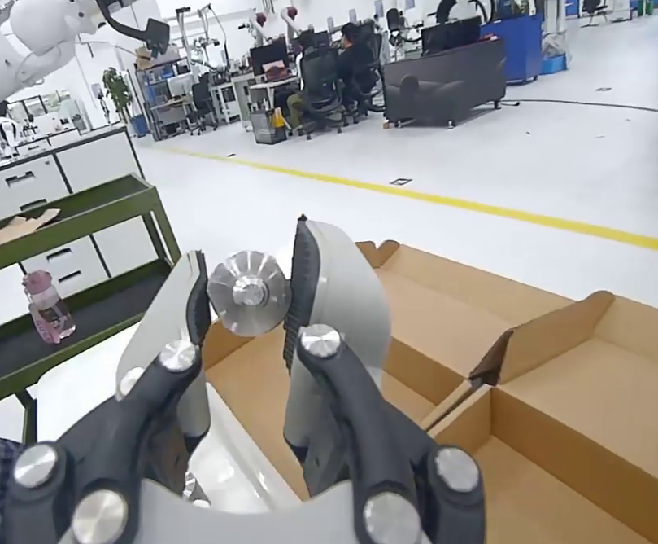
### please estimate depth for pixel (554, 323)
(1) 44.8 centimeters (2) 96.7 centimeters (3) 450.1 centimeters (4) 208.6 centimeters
(1) 44.8 centimeters

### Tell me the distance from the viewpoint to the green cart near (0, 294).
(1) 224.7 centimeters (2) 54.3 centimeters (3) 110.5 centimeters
(1) 224.7 centimeters

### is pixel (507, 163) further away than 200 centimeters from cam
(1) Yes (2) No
(1) Yes

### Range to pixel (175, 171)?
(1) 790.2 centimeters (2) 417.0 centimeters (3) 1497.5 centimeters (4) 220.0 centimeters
(2) 417.0 centimeters

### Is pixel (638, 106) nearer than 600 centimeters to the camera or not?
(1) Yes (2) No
(1) Yes

